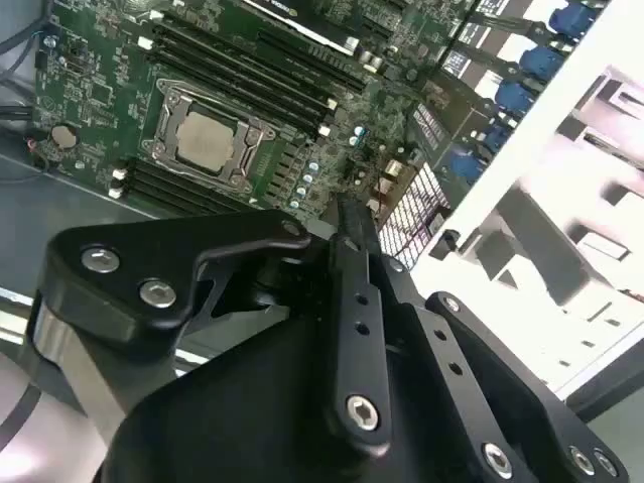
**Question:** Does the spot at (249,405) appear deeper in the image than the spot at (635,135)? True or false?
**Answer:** False

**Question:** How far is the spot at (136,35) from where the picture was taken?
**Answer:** That's 300 millimetres.

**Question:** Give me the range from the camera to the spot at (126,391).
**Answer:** Around 67 millimetres.

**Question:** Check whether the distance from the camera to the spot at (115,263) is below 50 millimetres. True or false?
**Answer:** False

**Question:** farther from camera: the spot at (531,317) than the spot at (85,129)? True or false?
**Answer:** True

